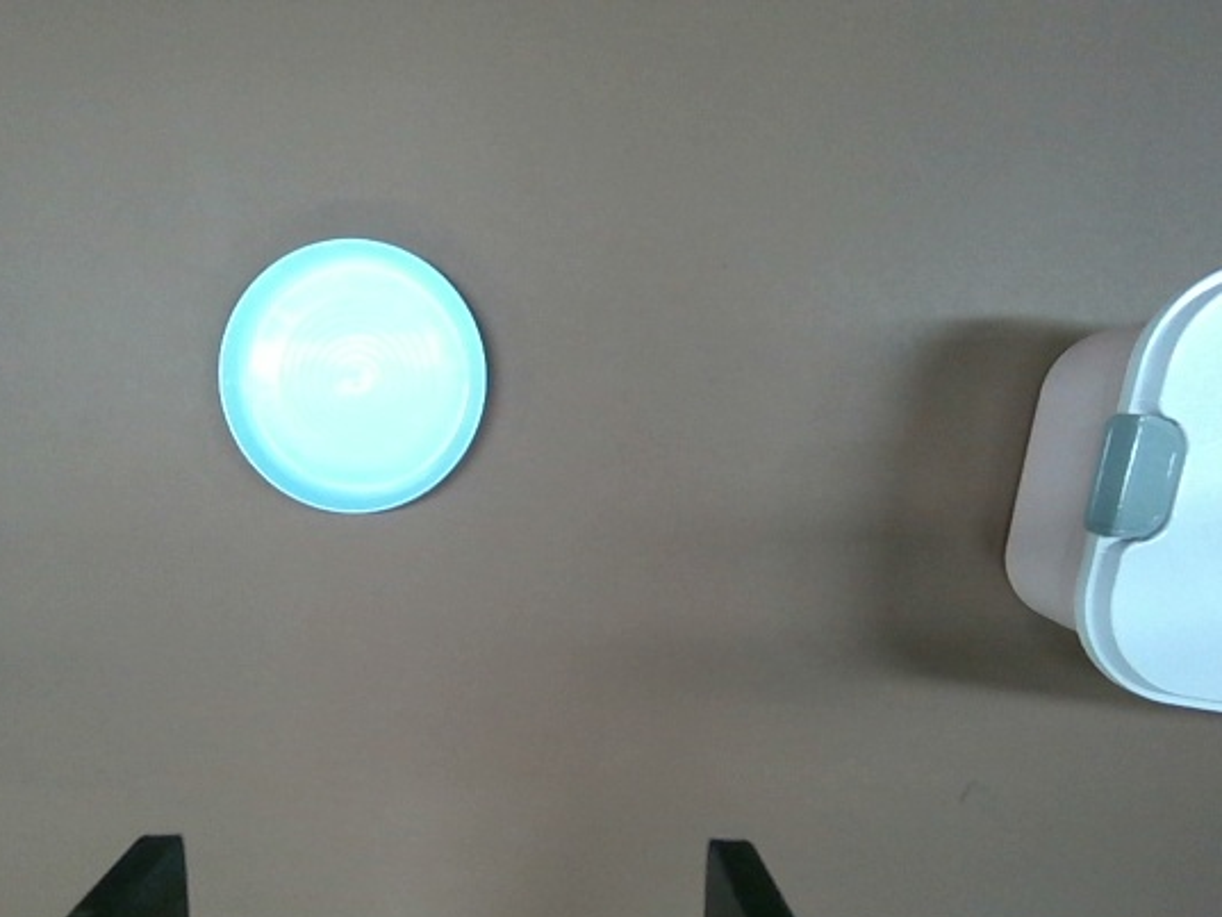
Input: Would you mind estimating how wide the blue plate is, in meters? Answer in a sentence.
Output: The real width of the blue plate is roughly 0.184 meters.
